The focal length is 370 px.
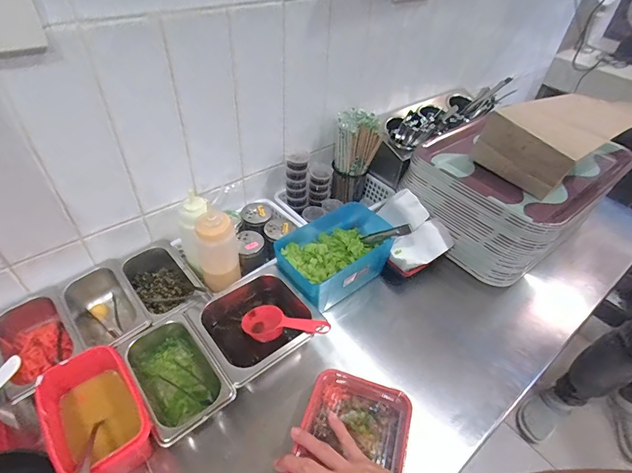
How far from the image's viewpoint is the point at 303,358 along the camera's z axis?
0.670 m

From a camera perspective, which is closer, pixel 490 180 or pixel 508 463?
pixel 490 180

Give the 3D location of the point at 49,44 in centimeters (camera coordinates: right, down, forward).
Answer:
(-31.8, -22.9, 44.7)

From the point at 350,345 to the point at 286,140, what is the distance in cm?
42.3

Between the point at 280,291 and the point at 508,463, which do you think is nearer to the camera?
the point at 280,291

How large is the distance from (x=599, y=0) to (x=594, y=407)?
140.7 cm

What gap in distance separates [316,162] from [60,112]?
0.469m

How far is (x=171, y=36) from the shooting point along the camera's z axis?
0.527 metres

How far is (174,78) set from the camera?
1.844 feet

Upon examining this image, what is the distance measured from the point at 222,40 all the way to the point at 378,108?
1.439 feet

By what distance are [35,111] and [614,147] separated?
1075mm

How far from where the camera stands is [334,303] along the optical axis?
671 millimetres

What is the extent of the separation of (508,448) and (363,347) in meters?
0.967

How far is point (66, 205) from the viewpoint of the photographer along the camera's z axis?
22.50 inches

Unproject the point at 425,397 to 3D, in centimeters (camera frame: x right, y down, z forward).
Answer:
(18.1, 26.8, 62.3)

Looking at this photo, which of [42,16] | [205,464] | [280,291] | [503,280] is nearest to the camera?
[42,16]

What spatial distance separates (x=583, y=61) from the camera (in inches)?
56.59

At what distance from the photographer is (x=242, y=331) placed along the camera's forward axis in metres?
0.634

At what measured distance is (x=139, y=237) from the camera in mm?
689

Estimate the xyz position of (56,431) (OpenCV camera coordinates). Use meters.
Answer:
(-0.319, 0.240, 0.461)

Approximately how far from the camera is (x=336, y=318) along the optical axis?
26.53 inches

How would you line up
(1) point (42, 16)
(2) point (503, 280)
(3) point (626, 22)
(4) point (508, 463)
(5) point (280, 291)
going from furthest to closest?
(3) point (626, 22) > (4) point (508, 463) > (2) point (503, 280) > (5) point (280, 291) > (1) point (42, 16)

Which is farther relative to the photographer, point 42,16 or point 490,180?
point 490,180
